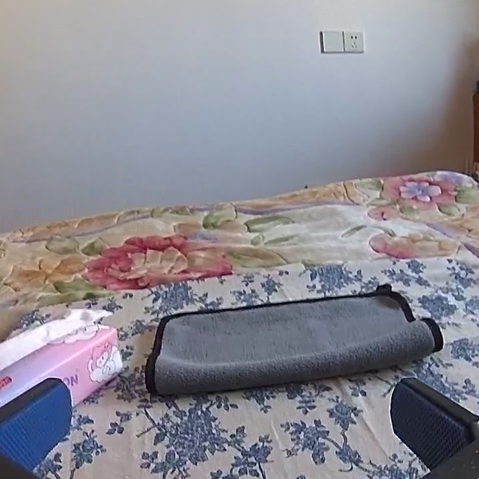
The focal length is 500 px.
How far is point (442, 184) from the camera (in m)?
1.15
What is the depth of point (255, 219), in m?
1.07
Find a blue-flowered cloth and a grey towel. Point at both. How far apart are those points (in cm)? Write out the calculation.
Blue-flowered cloth: pixel (230, 447), depth: about 39.8 cm
Grey towel: pixel (290, 348), depth: about 52.6 cm
Offset across the image: about 9.0 cm
Depth offset = 52.6 - 39.8 = 12.8 cm
Total distance = sqrt(offset across the image^2 + depth offset^2) = sqrt(9.0^2 + 12.8^2) = 15.6 cm
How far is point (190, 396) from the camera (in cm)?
47.0
